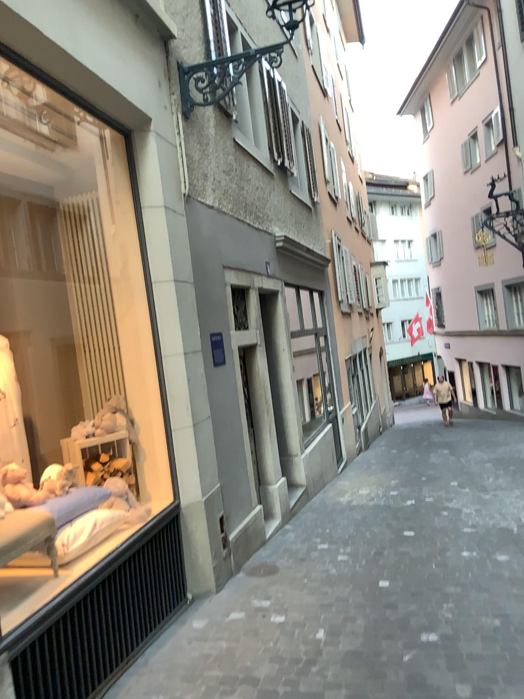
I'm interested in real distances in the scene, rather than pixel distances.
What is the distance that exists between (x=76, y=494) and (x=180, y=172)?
2567 millimetres

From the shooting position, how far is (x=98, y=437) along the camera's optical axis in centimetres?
398

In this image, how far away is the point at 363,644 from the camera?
317cm

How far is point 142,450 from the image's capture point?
4172mm

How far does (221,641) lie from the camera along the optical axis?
11.0 ft

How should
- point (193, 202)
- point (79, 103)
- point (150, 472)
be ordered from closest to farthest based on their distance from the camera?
1. point (79, 103)
2. point (150, 472)
3. point (193, 202)

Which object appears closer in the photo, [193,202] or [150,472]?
[150,472]

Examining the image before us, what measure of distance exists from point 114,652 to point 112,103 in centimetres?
324

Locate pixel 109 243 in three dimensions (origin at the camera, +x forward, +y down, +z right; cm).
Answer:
(423, -76, -112)

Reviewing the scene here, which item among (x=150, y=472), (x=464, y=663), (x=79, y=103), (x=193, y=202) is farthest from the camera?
(x=193, y=202)

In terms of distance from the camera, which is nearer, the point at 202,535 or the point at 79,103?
the point at 79,103

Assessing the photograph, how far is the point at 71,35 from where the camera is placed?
317 cm

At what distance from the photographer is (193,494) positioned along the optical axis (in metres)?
4.16

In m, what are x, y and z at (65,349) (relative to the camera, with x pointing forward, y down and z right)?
(4.65, 0.02, -1.58)

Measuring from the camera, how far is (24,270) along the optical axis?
428 centimetres

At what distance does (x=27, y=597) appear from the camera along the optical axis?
8.20 feet

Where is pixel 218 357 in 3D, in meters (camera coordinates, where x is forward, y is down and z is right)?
(4.86, 0.09, -0.37)

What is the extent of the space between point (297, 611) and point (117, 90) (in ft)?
11.4

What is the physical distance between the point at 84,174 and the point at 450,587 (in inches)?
157

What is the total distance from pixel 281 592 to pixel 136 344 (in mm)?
2012

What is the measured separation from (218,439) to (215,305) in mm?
1118

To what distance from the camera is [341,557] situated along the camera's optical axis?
4629 millimetres
